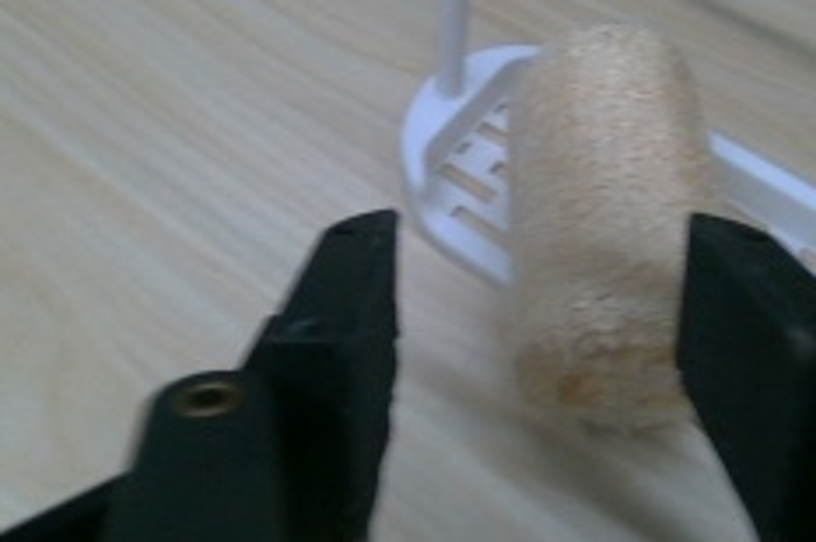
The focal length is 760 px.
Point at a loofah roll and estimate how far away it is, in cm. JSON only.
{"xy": [607, 148], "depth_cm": 15.7}
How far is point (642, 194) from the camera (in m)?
0.150
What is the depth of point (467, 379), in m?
0.178
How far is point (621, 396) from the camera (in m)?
0.144
